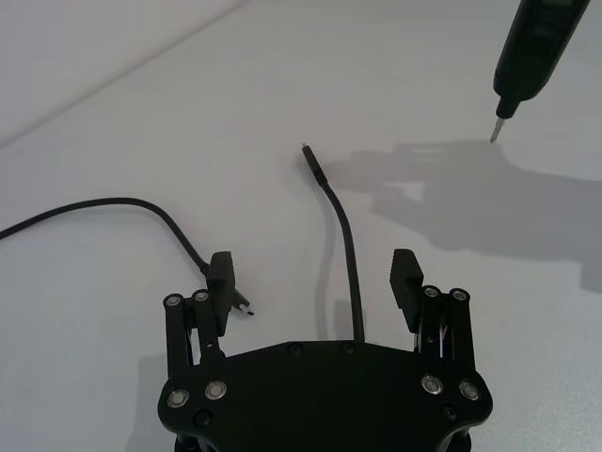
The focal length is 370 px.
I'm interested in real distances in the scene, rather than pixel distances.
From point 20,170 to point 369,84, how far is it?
312mm

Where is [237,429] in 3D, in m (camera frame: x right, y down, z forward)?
(-0.015, 0.048, 0.088)

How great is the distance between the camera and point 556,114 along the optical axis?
28.9 cm

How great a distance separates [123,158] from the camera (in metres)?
0.289

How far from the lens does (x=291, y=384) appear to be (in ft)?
0.326

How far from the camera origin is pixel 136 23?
376 mm

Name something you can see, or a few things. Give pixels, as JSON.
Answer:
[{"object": "data cable", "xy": [348, 245]}]

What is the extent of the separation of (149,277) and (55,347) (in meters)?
0.056

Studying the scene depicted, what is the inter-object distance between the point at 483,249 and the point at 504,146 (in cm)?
10.4

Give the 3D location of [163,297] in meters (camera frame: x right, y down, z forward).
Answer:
(-0.077, 0.039, 0.207)

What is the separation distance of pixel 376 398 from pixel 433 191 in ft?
0.601

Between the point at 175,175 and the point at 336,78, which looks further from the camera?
the point at 336,78

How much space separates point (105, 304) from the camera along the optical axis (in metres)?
0.203

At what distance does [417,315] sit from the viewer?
0.143 metres

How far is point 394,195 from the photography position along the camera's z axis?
9.91 inches

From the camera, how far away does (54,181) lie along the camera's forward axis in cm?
27.4

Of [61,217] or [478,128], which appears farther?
[478,128]

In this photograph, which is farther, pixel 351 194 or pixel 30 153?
pixel 30 153
